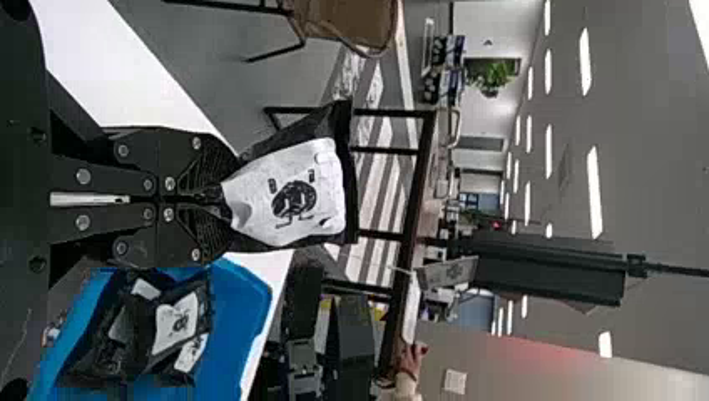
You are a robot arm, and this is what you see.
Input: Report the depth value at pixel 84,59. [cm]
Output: Around 36.0 cm.
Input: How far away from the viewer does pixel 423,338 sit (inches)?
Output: Around 90.0 in.
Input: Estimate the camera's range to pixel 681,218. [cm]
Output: Around 278.2 cm.
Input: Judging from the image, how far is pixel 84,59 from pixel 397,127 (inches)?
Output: Around 210.4 in.
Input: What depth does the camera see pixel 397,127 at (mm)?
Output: Around 5539 mm.
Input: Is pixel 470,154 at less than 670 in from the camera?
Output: Yep.
